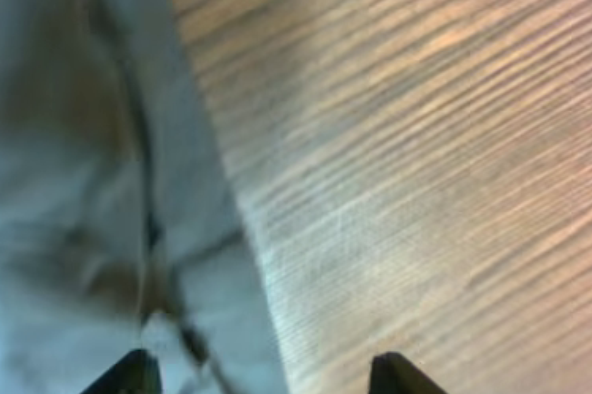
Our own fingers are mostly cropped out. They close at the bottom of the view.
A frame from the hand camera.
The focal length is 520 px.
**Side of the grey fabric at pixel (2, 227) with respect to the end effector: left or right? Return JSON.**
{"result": "left"}

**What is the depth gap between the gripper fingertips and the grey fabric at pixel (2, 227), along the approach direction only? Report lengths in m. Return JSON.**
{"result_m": 0.068}

